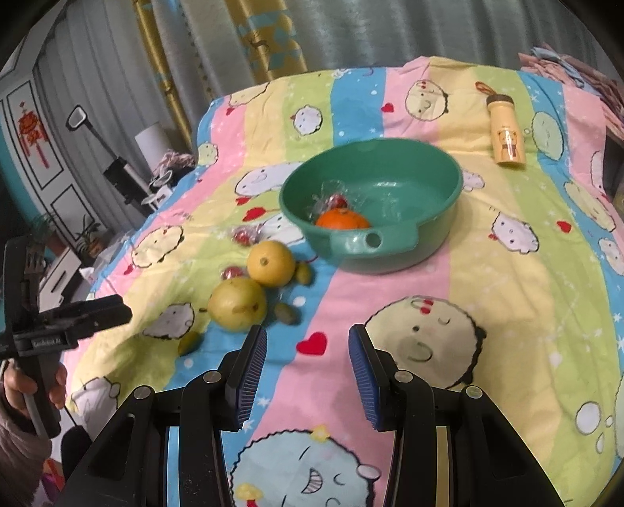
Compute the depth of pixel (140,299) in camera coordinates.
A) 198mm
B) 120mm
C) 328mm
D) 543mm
C
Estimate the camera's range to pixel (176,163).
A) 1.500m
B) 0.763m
B
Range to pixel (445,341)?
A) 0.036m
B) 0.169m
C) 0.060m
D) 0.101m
B
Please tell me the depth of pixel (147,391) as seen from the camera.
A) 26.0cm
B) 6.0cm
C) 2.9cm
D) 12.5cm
B
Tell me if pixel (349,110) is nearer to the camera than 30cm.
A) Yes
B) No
B
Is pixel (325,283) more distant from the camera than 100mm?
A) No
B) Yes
B
